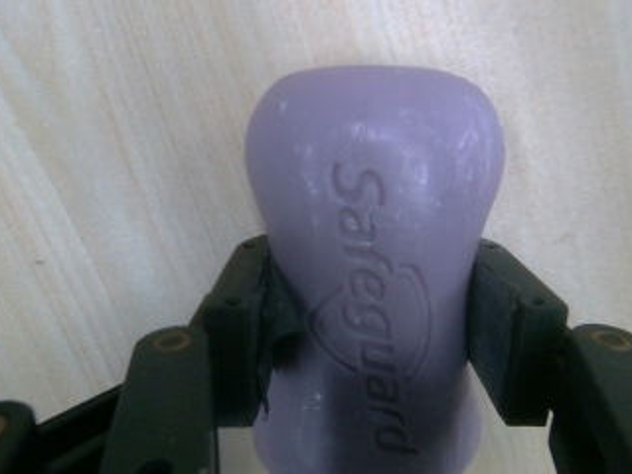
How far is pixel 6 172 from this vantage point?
0.117 metres

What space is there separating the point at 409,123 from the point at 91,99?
0.279 feet

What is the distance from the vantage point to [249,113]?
11.0cm

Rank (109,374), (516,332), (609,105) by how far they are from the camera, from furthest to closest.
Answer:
(109,374), (609,105), (516,332)

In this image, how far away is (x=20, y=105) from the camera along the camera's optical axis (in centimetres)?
11.2

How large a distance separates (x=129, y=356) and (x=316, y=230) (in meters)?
0.086

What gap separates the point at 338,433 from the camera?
8.2cm

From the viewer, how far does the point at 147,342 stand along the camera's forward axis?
65 millimetres

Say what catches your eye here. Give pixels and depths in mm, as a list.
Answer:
- table (58, 149): 115 mm
- soap bar (374, 247): 74 mm

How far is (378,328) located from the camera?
3.06 inches

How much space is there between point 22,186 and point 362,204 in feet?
0.324

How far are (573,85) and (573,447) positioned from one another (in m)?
0.086

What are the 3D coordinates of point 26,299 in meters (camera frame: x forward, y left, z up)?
(0.126, 0.084, -0.018)

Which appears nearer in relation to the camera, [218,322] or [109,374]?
[218,322]

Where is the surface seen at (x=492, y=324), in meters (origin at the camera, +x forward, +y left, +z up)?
(0.076, -0.032, -0.016)

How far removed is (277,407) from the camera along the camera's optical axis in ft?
0.288

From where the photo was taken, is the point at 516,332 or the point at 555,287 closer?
the point at 516,332

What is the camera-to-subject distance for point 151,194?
0.117m
